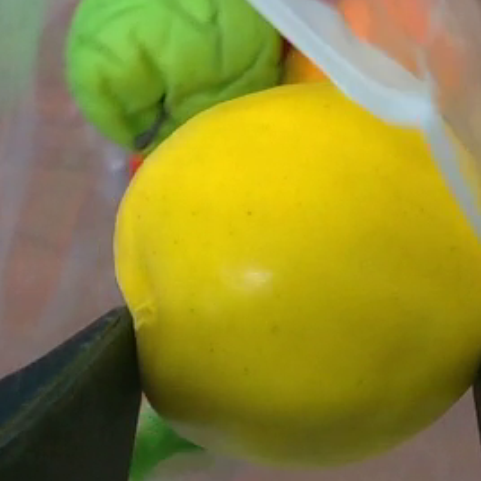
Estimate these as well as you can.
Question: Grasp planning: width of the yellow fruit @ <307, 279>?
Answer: 6.3 cm

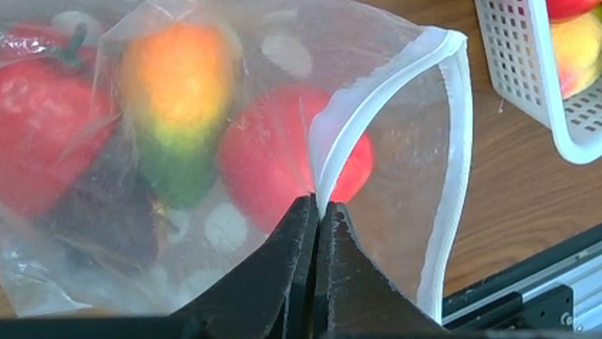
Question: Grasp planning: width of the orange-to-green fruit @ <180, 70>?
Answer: 5.2 cm

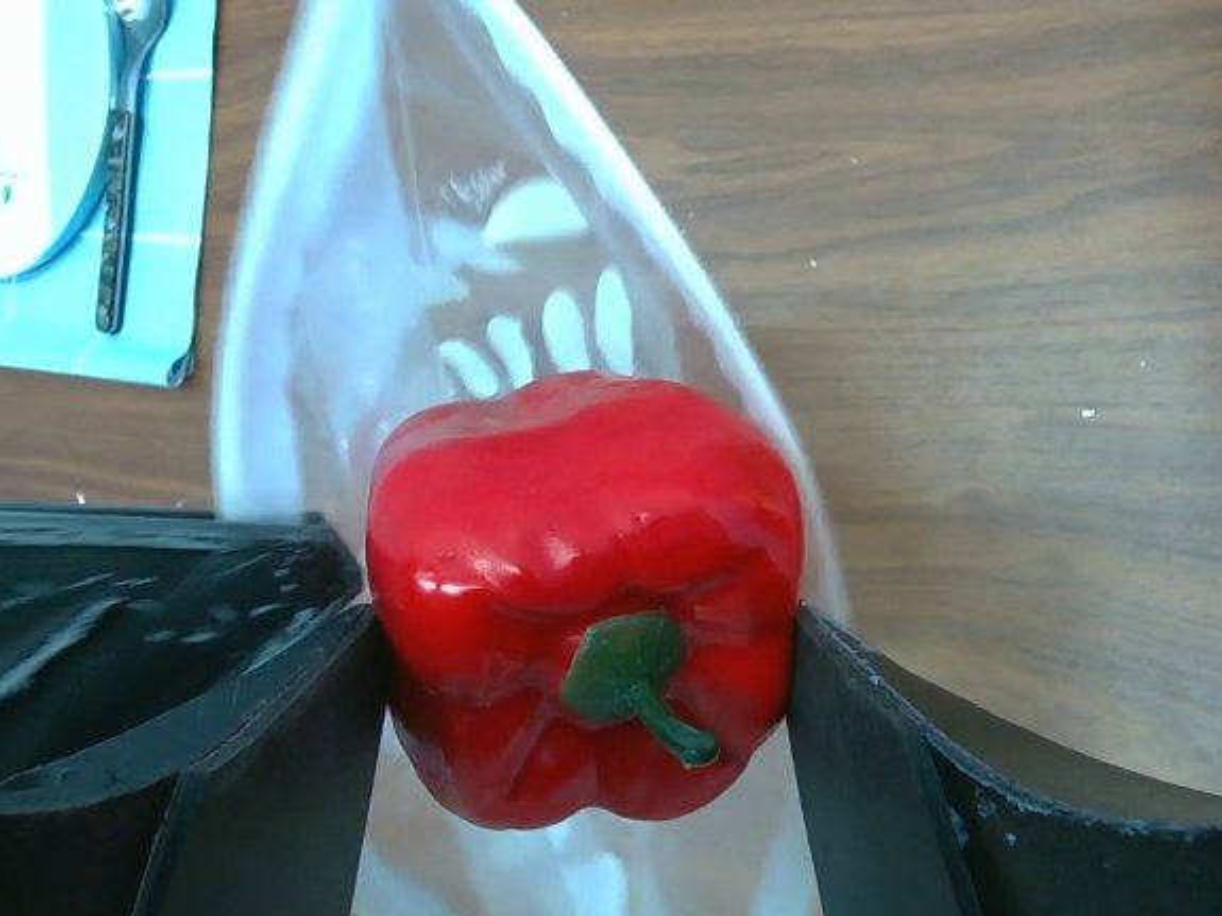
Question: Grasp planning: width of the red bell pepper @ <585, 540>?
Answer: 6.5 cm

